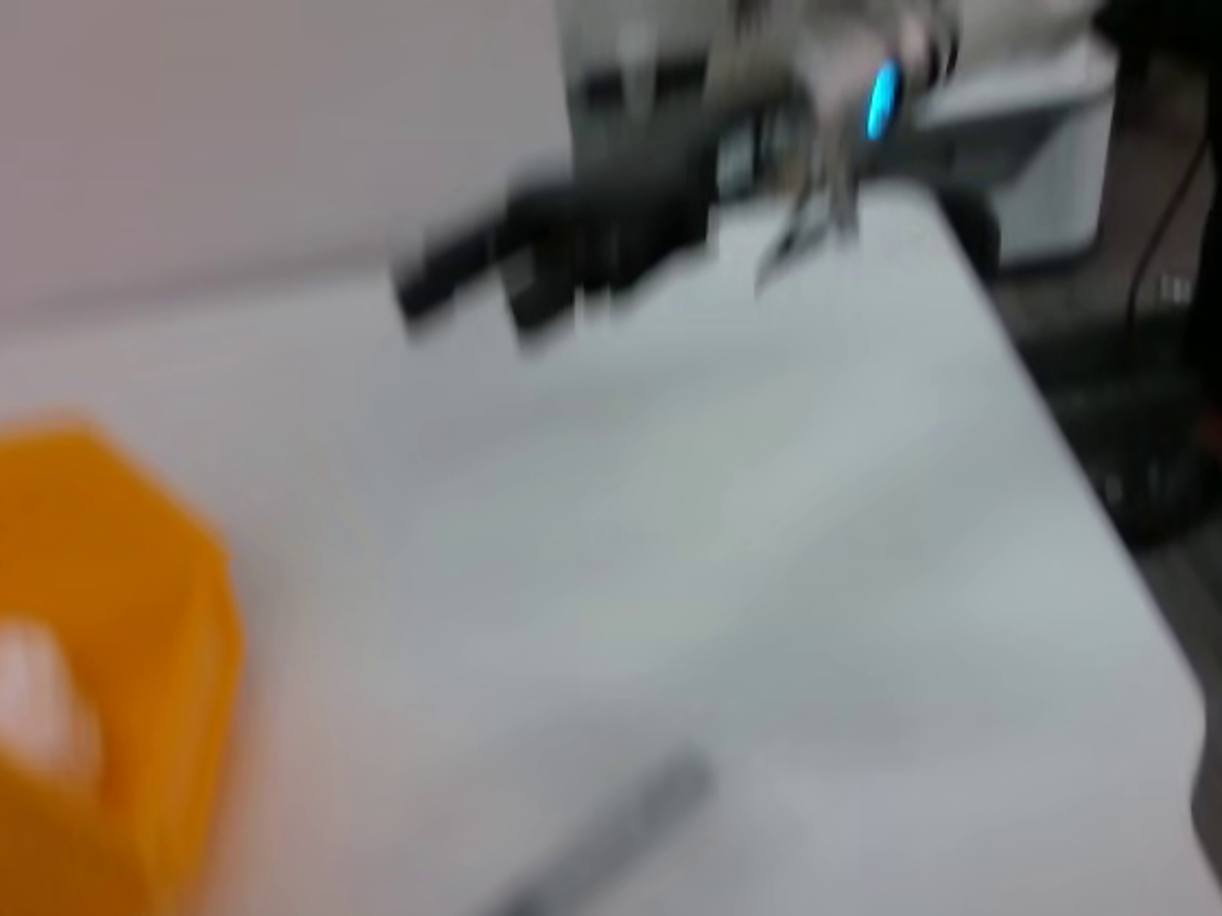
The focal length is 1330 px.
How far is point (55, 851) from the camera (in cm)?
40.9
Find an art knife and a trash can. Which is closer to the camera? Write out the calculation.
Art knife: pixel (569, 877), depth ~ 43.6 cm
Trash can: pixel (79, 635), depth ~ 50.9 cm
Comparison: 43.6 < 50.9
Answer: art knife
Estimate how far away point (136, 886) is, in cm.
42.2
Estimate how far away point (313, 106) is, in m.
0.731
